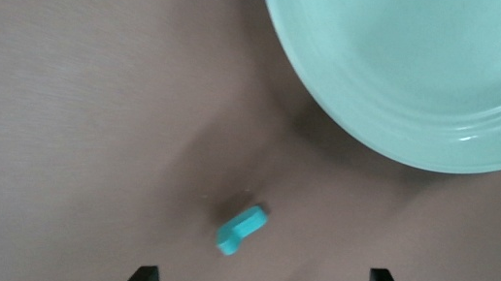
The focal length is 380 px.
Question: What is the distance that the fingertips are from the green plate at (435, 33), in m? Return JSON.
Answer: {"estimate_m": 0.134}

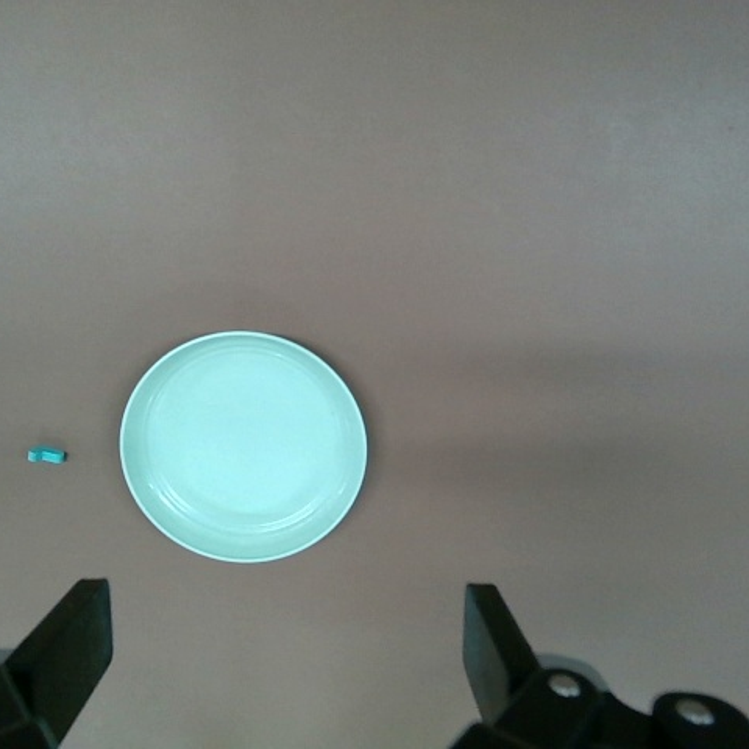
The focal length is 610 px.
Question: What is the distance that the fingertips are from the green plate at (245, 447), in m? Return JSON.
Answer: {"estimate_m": 0.347}

